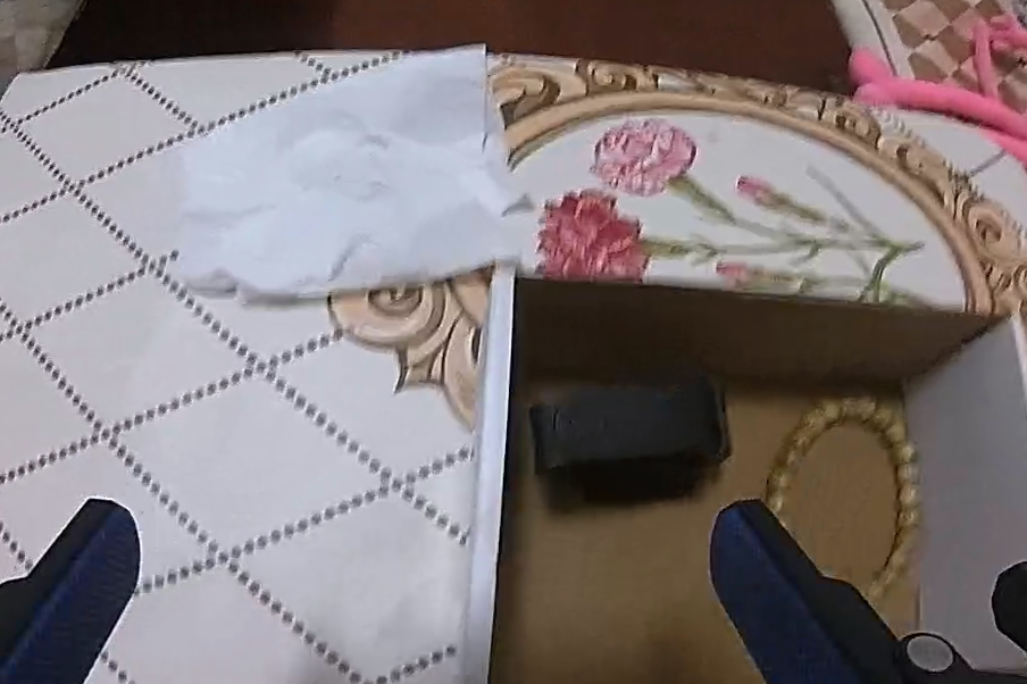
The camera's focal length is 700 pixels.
Give me the longest visible dimension of the white tissue. The physical length of the white tissue comes to roughly 13.3 centimetres.
Which is further into the scene, the white tissue or the open cardboard box? From the camera's viewpoint, the farther of the white tissue and the open cardboard box is the white tissue.
Range to the patterned tablecloth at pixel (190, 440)? From the lens, the patterned tablecloth is about 23.1 centimetres away.
